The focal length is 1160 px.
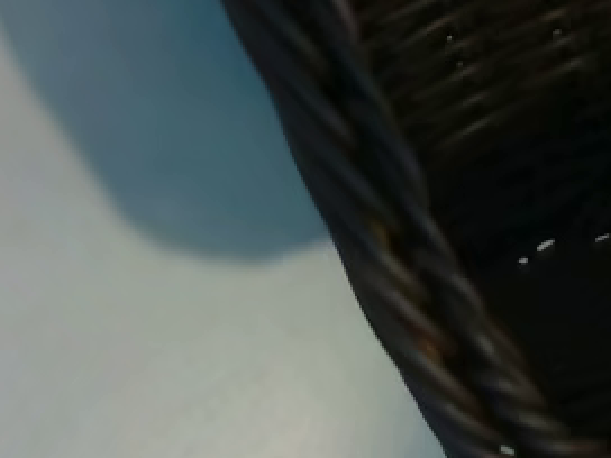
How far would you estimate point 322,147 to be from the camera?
0.159 meters

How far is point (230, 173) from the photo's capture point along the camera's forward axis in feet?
0.731

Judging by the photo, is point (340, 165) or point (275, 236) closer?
point (340, 165)

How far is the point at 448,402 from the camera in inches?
6.44

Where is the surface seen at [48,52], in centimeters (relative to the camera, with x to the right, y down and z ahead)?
(-4.4, -3.0, 21.0)

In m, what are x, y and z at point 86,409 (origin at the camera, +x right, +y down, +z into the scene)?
(-0.040, 0.034, 0.222)

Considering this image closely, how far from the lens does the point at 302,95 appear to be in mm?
158

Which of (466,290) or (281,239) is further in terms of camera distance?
(281,239)

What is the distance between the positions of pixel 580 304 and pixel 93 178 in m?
0.091

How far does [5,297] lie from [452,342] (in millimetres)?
89

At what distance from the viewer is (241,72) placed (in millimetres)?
221

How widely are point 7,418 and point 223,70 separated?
0.074 meters

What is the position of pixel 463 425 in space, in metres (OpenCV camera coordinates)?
(0.023, 0.028, 0.164)

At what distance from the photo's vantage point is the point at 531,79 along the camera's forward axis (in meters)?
0.226

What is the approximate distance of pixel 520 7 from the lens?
0.223 metres

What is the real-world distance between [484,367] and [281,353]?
0.241 ft

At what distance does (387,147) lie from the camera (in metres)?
0.159

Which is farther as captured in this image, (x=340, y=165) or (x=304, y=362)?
(x=304, y=362)

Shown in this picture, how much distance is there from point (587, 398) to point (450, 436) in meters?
0.029

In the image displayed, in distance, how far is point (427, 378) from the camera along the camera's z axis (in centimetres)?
16.3

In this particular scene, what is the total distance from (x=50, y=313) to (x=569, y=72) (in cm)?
10.9
